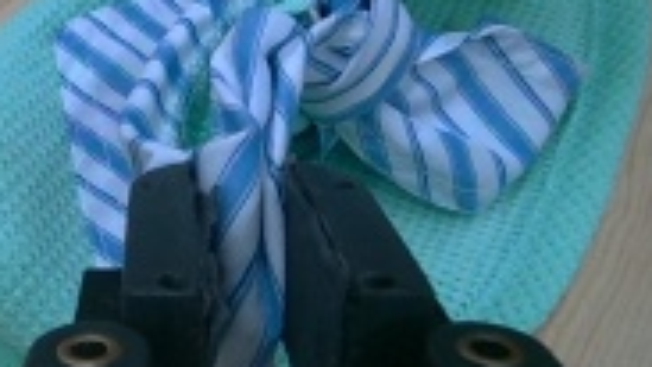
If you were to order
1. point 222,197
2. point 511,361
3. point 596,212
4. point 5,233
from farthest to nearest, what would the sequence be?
1. point 596,212
2. point 5,233
3. point 222,197
4. point 511,361

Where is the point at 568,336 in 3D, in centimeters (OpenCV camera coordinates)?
(4.7, 3.1, 16.7)

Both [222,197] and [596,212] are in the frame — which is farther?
[596,212]

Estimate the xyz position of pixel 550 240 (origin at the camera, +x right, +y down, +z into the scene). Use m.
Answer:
(0.045, 0.012, 0.173)

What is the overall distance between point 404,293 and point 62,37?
0.352ft

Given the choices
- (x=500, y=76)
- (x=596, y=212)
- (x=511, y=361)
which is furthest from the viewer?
(x=596, y=212)

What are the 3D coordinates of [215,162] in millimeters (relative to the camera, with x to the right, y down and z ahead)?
(-14, -3, 97)

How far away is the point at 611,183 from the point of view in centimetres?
18.1

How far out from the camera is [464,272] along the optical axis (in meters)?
0.167

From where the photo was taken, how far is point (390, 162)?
0.493 ft

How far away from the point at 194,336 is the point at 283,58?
0.148 feet

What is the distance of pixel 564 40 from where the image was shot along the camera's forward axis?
0.639ft

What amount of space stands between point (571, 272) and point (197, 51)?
0.089 meters

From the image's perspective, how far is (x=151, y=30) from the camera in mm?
157

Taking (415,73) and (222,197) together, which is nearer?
(222,197)

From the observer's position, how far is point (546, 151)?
0.182 meters

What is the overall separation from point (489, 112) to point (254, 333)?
77 mm

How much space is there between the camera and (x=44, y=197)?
5.35 inches

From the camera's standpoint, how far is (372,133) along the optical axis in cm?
14.2

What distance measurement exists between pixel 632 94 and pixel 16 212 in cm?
13.8

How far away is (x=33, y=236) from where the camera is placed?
0.133 m

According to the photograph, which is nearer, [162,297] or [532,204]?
[162,297]
